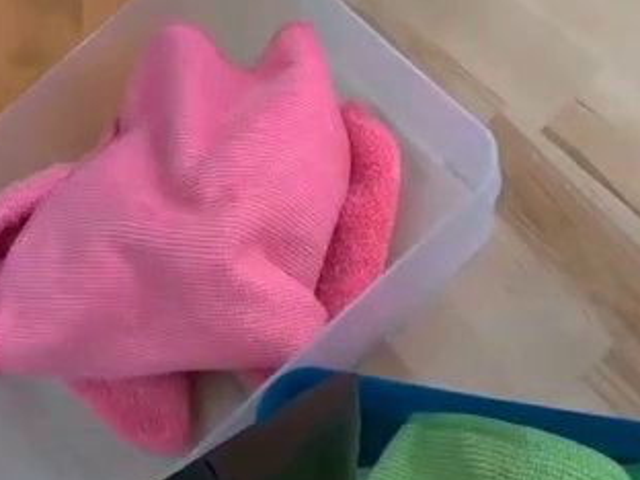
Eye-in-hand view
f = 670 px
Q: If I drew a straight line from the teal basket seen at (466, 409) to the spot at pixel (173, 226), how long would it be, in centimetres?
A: 12.4 centimeters
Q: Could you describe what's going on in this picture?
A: A translucent plastic bin holding pink cloths sits on a light wooden surface. In the lower right, part of a blue container with a green cloth is visible. A dark piece that looks like part of the gripper pokes in at the bottom edge.
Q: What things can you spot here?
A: Pink cloths, a clear bin, a green cloth, a blue container, a wooden surface
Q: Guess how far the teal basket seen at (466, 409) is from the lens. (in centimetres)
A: 22.3 centimeters
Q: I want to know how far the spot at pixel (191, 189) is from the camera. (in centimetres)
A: 26.7 centimeters
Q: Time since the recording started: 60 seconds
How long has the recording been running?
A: 60 seconds
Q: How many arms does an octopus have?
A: Eight
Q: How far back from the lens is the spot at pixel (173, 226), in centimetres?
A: 25.8 centimeters
